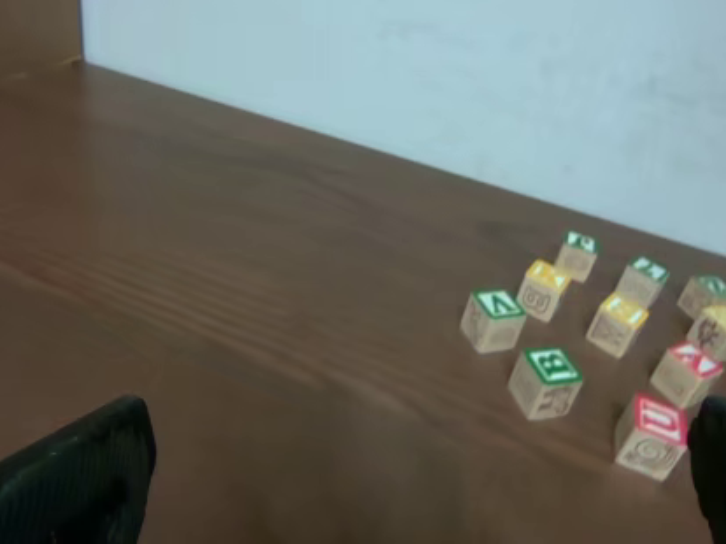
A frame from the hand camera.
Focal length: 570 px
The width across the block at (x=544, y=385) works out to 4 centimeters.
